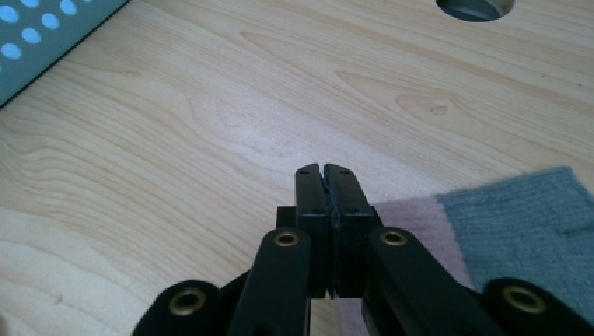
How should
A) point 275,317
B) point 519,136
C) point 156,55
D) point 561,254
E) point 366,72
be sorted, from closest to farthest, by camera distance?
1. point 275,317
2. point 561,254
3. point 519,136
4. point 366,72
5. point 156,55

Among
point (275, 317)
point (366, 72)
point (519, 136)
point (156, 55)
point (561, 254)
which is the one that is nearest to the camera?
point (275, 317)

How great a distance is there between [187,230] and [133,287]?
35mm

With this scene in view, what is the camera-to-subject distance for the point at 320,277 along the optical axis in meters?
0.079

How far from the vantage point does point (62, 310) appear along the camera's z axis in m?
0.141

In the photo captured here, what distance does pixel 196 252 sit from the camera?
148mm

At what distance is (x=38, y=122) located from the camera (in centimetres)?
19.1

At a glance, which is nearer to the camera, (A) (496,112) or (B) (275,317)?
(B) (275,317)

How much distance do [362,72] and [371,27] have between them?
0.134 feet

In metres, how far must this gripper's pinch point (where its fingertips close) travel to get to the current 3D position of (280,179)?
0.051

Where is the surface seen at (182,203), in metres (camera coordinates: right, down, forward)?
(-0.059, 0.018, 0.160)

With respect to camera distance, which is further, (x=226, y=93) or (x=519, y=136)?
(x=226, y=93)

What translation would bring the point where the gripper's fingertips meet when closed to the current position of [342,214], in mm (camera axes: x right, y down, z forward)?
(3, 3, -36)

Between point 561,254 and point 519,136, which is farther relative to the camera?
point 519,136

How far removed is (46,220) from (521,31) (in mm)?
302

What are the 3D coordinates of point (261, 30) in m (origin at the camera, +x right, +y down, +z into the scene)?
(-0.024, -0.097, 0.212)

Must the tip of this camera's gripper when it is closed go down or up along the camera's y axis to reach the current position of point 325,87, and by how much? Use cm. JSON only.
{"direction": "up", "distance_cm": 5.8}

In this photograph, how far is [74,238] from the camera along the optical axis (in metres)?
0.156

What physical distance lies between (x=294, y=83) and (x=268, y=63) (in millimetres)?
25

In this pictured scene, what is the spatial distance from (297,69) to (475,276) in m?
0.148

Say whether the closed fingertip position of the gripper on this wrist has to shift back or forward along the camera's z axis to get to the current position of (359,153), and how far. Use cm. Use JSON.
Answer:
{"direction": "forward", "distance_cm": 5.2}

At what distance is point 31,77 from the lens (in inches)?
7.92

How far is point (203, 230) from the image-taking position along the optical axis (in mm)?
152

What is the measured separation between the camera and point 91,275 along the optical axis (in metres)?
0.147

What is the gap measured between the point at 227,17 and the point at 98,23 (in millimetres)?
94

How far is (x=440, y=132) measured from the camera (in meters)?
0.166

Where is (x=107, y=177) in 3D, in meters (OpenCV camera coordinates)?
(-0.106, 0.005, 0.170)
